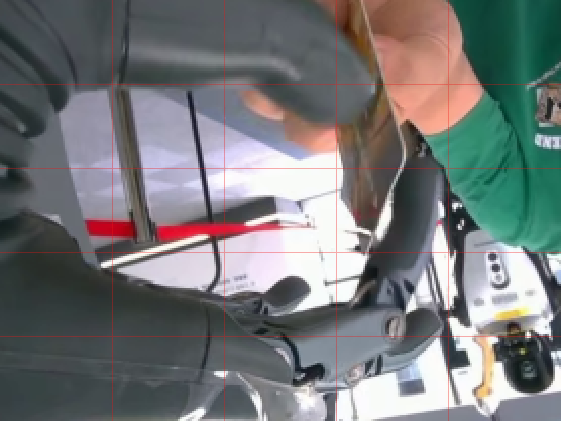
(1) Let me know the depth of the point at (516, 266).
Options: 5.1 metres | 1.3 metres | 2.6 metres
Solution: 1.3 metres
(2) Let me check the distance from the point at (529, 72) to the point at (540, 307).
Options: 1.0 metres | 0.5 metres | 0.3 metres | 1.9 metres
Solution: 1.0 metres
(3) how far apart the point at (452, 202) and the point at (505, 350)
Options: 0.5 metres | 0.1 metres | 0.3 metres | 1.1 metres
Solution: 0.5 metres
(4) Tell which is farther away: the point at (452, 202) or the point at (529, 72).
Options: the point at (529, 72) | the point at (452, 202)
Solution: the point at (452, 202)
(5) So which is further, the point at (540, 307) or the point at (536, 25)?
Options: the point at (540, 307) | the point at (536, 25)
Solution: the point at (540, 307)
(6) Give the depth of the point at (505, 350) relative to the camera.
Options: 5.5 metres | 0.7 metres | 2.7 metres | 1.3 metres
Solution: 1.3 metres
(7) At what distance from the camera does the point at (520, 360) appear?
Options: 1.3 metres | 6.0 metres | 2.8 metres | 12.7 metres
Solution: 1.3 metres
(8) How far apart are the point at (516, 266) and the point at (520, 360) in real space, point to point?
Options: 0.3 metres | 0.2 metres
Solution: 0.3 metres
